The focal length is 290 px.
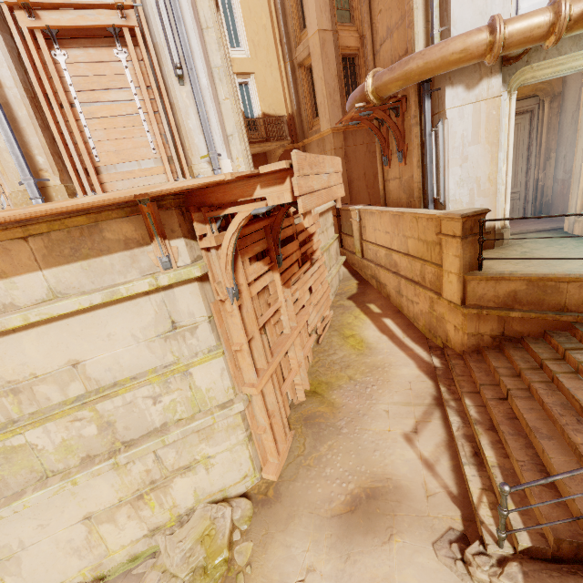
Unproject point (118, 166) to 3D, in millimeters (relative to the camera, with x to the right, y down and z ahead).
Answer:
(-3044, -2209, 5141)

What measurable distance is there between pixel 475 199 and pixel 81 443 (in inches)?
333

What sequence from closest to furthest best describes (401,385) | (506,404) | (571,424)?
(571,424) < (506,404) < (401,385)

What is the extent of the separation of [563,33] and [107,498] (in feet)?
33.6

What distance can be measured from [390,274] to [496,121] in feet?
13.8

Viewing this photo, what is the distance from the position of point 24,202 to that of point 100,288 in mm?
2419

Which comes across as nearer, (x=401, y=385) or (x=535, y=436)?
(x=535, y=436)

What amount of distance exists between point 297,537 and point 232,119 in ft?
25.6

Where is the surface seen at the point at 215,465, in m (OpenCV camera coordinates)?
(-1.23, 2.81, 4.70)

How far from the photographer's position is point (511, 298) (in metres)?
5.38

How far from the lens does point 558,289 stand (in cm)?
493

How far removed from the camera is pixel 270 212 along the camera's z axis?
5.31 meters

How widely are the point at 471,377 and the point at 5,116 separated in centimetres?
873

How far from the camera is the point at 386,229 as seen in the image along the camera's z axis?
28.2 ft

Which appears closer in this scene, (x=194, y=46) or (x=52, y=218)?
(x=52, y=218)

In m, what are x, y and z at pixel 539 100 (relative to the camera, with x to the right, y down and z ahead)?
(6.61, -5.08, 7.77)

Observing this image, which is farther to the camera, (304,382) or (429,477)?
(304,382)

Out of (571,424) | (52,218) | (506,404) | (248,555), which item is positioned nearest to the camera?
(52,218)

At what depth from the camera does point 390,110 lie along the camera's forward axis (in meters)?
8.03

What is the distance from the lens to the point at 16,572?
12.6 feet

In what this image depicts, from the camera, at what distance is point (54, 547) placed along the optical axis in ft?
13.0

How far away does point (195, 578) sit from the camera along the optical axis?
13.4 ft

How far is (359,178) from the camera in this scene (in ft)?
51.8
